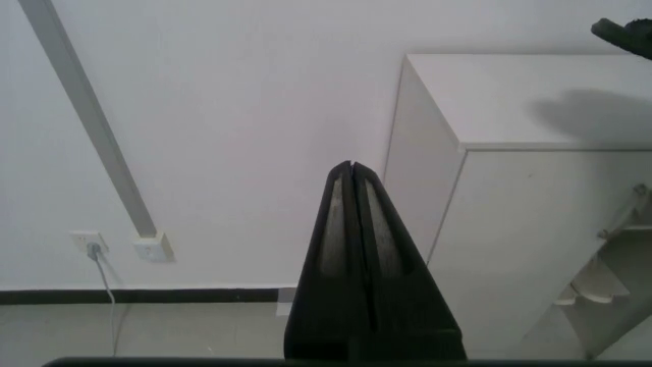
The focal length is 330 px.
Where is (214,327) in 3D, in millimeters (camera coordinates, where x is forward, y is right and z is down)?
(1075, -354, 449)

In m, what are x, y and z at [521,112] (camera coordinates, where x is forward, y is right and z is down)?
(0.451, 0.268, -0.103)

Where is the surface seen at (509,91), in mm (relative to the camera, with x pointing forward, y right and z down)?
(505, 283, -149)

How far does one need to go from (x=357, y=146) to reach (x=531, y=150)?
0.406 metres

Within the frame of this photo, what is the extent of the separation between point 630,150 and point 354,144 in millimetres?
470

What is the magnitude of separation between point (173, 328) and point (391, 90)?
982 mm

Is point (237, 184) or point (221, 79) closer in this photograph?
point (221, 79)

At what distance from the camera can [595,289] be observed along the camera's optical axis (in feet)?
2.559

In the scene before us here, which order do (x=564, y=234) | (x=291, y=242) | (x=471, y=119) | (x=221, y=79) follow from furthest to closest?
(x=291, y=242) → (x=221, y=79) → (x=564, y=234) → (x=471, y=119)

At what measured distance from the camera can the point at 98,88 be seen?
0.659 metres

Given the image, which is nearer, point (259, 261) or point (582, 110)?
point (582, 110)

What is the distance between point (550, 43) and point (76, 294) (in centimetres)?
146.3

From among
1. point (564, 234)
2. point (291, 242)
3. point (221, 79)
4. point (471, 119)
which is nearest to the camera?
point (471, 119)

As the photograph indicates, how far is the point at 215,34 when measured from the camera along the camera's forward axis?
1.976 feet

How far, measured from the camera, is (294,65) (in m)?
0.643

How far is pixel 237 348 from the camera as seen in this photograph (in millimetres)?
1039

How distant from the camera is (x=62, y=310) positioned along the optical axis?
110.3 cm

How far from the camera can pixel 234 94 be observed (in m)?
0.673

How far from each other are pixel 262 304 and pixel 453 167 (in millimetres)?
904

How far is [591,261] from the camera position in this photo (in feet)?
2.713

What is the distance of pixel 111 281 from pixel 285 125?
0.810m

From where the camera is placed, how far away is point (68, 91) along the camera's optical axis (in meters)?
0.633

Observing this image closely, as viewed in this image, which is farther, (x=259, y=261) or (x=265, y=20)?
(x=259, y=261)
